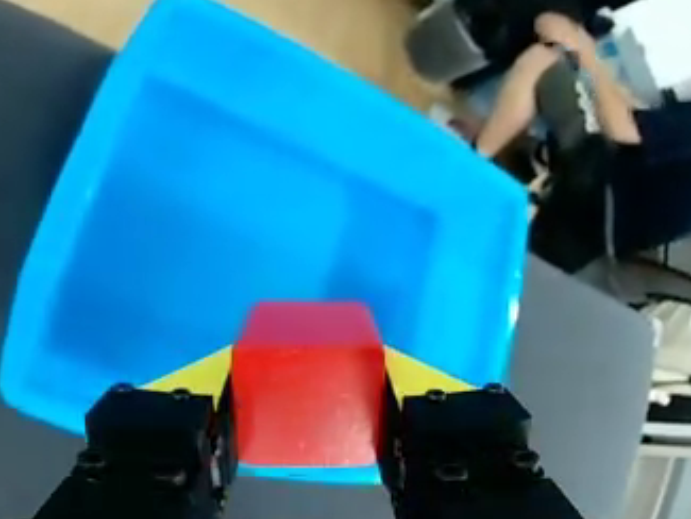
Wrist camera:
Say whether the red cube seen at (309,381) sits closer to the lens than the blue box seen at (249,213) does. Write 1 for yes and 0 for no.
1
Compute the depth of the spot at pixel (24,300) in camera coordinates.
11.5cm
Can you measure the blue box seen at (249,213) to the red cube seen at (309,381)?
14.4cm
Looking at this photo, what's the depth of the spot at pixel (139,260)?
19.7cm
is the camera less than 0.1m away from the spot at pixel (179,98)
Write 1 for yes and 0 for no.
0
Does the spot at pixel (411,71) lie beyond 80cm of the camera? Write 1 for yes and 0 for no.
1
